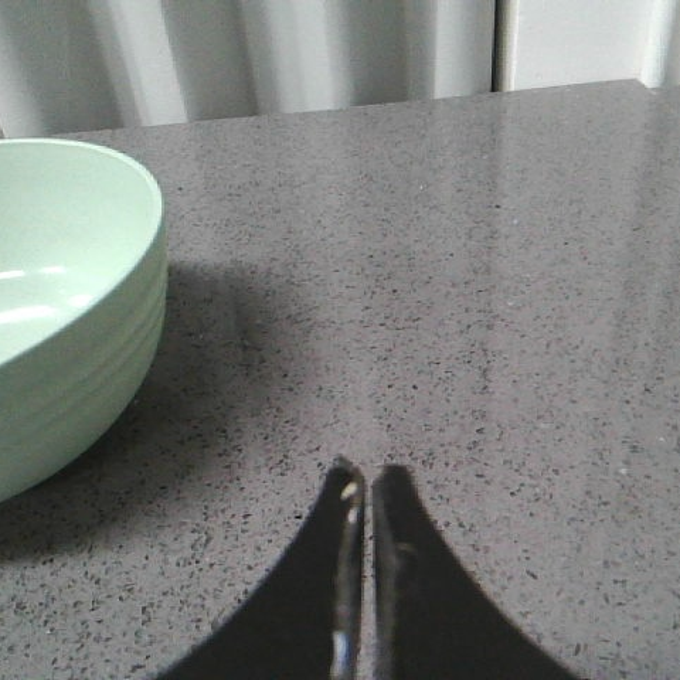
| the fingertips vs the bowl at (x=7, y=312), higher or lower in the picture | Lower |
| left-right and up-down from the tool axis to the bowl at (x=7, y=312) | Left 18.0 centimeters, down 4.8 centimeters |
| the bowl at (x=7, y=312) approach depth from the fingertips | 24.0 centimeters |
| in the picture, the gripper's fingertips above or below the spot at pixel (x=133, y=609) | Above |
